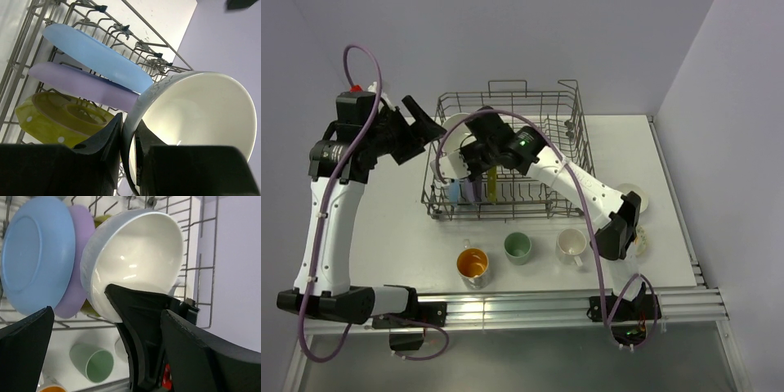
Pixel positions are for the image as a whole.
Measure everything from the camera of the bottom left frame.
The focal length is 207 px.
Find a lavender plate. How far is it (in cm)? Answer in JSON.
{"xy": [79, 229], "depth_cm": 28.8}
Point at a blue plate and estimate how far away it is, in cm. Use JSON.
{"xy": [36, 261], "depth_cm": 28.8}
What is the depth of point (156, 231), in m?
0.217
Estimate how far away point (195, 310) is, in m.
0.209
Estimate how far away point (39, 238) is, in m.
0.284
